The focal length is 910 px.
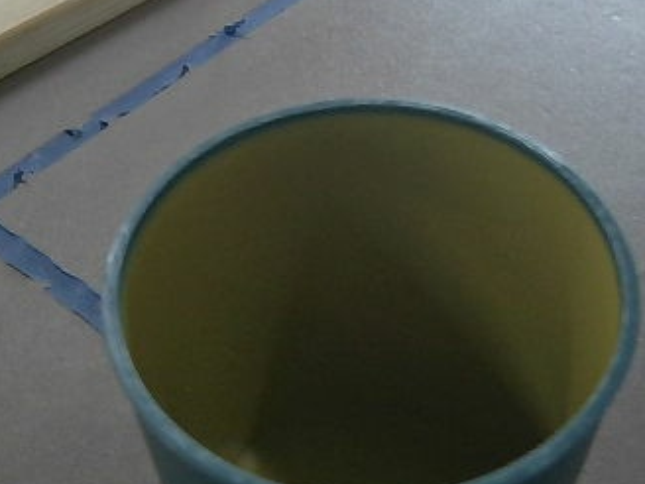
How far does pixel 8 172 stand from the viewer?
304 mm

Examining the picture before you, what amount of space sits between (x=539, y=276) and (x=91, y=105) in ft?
0.673

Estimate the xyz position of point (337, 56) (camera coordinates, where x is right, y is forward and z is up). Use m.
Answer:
(0.006, 0.346, 0.071)

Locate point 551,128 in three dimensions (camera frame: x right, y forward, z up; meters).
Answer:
(0.079, 0.315, 0.039)

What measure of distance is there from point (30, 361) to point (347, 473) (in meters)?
0.094

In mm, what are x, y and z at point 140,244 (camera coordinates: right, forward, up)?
(-30, 152, 0)

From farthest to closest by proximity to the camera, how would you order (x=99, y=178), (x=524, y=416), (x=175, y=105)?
(x=175, y=105)
(x=99, y=178)
(x=524, y=416)

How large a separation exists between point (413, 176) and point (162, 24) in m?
0.214

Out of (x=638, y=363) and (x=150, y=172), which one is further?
(x=150, y=172)

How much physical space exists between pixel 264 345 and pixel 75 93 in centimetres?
17.0

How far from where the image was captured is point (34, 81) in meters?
0.338

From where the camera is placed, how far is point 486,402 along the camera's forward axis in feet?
0.672

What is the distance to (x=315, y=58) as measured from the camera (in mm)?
345

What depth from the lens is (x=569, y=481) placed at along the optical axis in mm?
140

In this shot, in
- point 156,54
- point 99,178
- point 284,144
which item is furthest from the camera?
point 156,54

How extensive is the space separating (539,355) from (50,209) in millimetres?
172

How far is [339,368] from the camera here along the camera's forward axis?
0.215m

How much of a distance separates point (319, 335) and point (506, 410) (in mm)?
44

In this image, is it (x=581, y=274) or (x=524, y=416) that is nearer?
(x=581, y=274)

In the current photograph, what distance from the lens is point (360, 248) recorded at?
19.1 cm

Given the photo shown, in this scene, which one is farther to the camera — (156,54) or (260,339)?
(156,54)

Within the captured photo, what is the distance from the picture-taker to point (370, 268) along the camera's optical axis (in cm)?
19.5

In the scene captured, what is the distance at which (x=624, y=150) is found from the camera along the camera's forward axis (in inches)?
12.05
